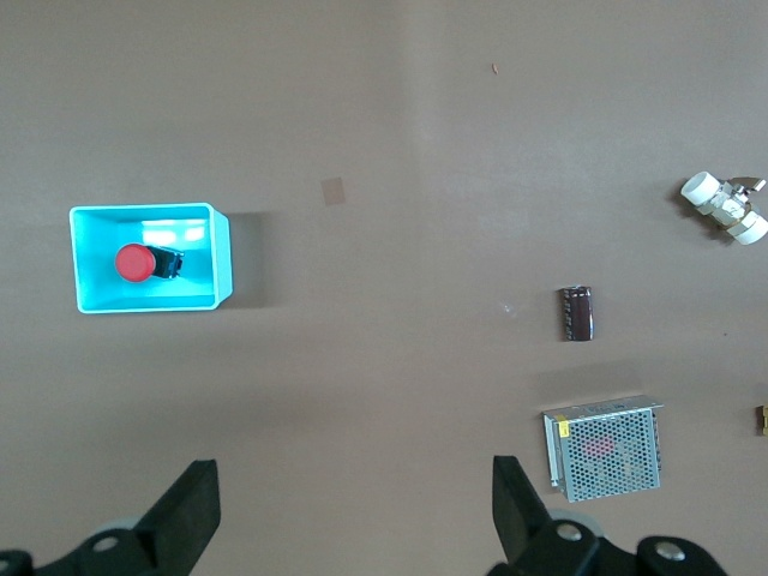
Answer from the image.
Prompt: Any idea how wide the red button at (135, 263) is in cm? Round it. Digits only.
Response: 4

